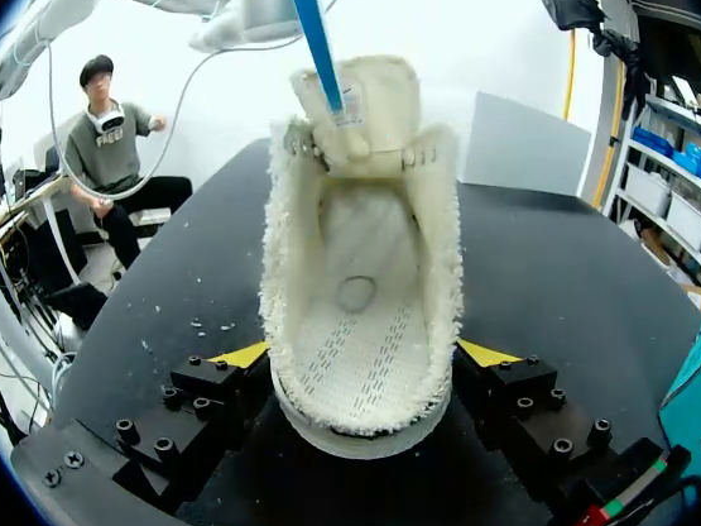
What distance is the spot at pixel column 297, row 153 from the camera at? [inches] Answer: About 4 inches
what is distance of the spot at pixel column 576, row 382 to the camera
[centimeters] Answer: About 10 centimeters
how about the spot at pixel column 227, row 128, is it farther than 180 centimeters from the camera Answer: Nope
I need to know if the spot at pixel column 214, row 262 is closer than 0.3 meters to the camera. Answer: Yep
